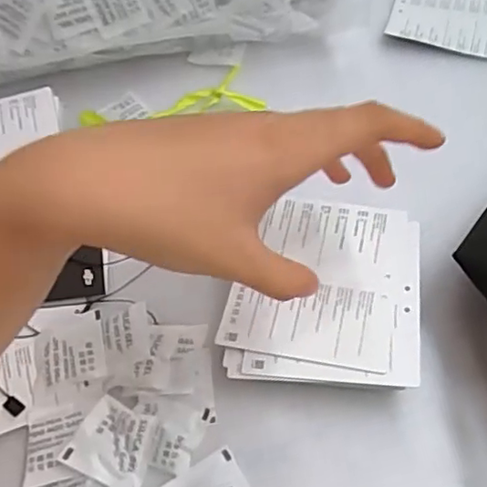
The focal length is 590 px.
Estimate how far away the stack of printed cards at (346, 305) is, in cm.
33.3
